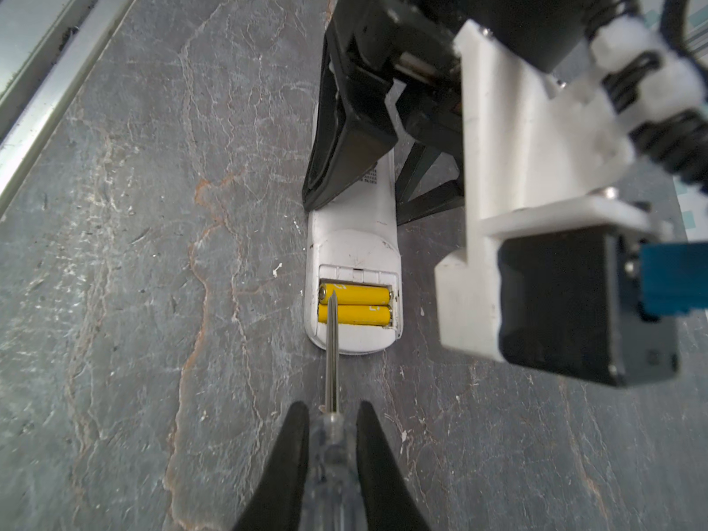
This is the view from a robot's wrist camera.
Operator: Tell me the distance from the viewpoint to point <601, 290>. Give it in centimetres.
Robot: Around 6.4 cm.
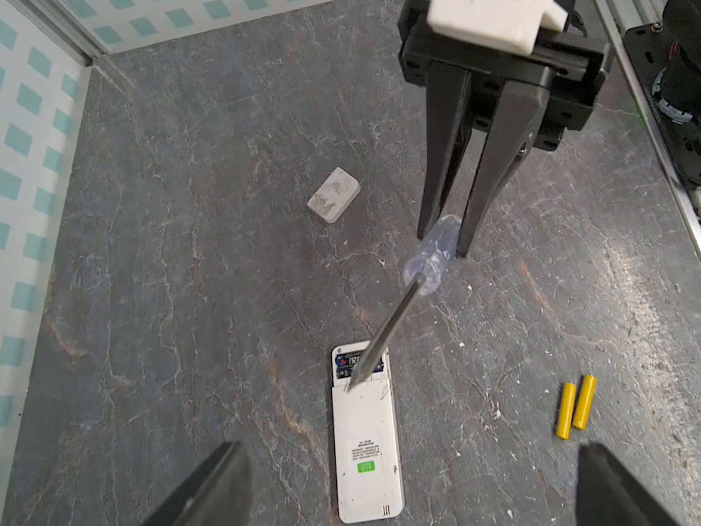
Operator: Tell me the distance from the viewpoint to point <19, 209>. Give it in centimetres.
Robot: Around 58.2 cm.
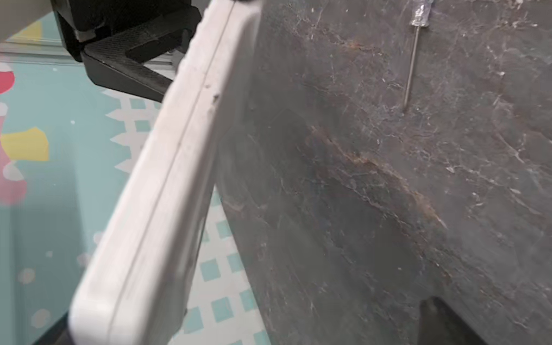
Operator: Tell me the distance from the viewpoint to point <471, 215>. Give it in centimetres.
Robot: Around 29.8 cm.
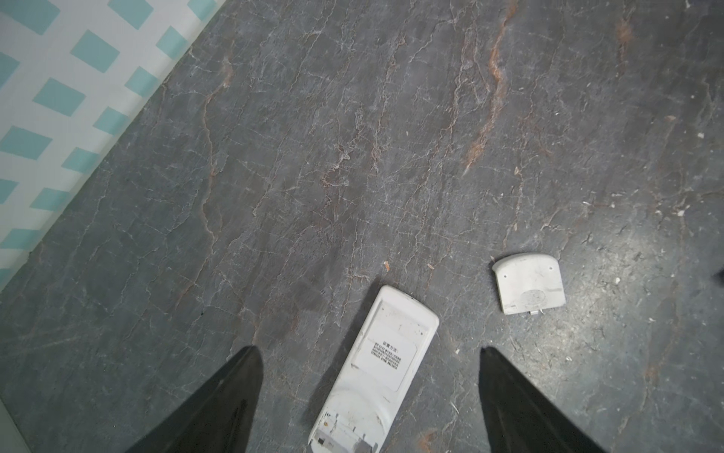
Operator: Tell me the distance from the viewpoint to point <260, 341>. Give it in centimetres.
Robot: Around 24.6 cm.
